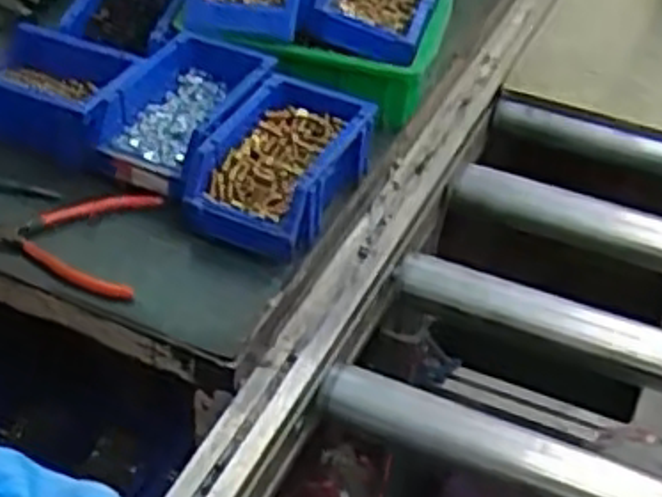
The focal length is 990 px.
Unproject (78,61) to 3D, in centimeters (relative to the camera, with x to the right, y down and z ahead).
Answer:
(-23.6, -17.5, 93.4)

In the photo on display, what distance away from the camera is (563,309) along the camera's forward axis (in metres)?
0.847

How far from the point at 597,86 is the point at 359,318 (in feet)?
1.397

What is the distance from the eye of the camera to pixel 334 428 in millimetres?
1133

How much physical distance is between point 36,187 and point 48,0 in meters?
0.285

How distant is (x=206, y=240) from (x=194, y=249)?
1.3 centimetres

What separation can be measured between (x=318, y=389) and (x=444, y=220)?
288 mm

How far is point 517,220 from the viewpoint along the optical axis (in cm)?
97.5

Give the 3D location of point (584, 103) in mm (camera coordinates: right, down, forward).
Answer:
(268, -153, 1060)

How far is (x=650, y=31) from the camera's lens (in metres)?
1.157

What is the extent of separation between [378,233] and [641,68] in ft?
1.302

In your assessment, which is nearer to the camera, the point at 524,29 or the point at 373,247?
the point at 373,247

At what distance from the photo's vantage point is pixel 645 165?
1060mm

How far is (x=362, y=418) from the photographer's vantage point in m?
0.760

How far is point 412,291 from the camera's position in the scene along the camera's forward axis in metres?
0.870

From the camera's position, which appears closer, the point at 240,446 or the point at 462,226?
the point at 240,446

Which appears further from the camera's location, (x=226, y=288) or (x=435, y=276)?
(x=435, y=276)

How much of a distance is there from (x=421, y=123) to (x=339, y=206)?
0.171m

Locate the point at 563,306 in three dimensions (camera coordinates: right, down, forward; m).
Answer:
(0.198, 0.049, 0.849)

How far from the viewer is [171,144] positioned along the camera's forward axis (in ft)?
2.899

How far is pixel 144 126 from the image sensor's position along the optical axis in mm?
888

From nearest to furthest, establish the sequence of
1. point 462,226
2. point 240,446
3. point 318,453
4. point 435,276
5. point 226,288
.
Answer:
point 240,446 < point 226,288 < point 435,276 < point 462,226 < point 318,453

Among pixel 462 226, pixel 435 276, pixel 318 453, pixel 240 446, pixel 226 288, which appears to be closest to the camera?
pixel 240 446
